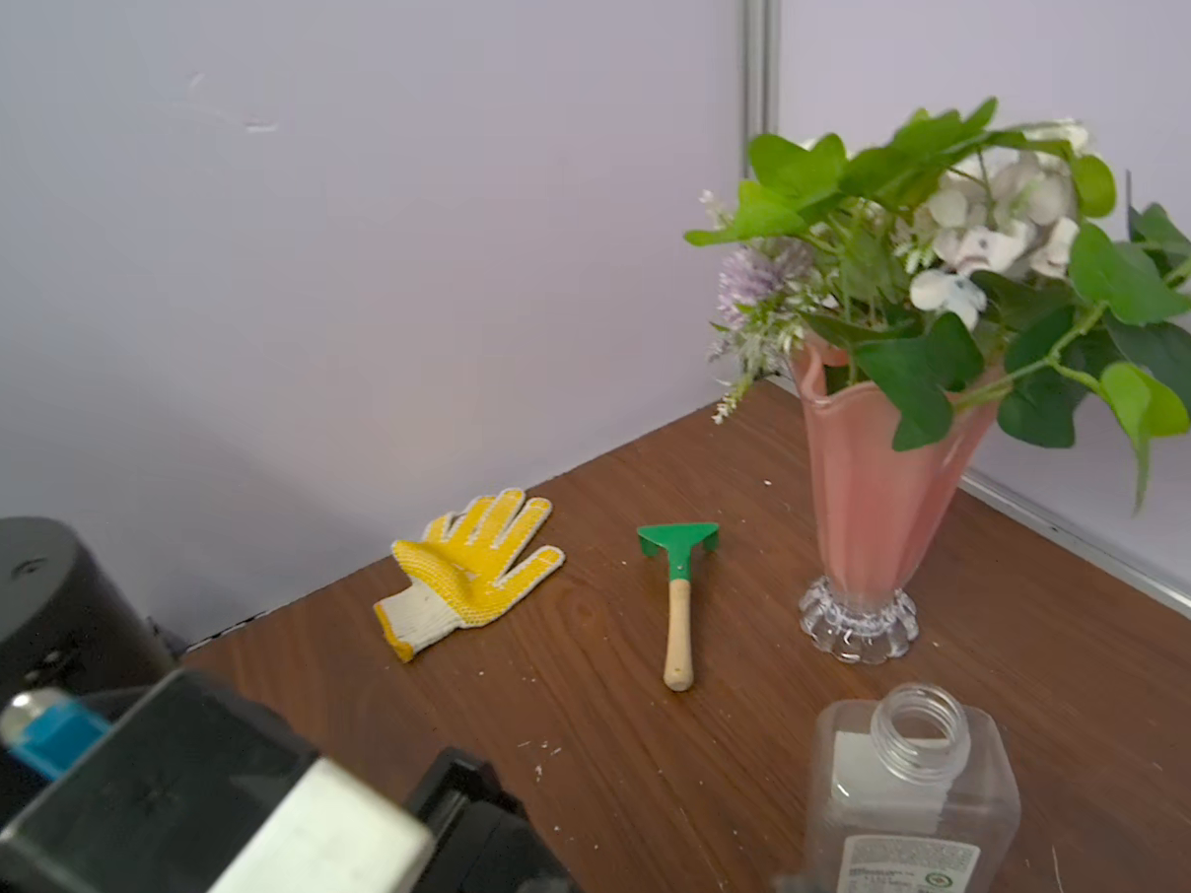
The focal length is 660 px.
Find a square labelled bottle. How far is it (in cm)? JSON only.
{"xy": [916, 789], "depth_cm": 29.4}
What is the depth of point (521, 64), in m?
0.575
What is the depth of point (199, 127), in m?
0.483
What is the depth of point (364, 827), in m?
0.096
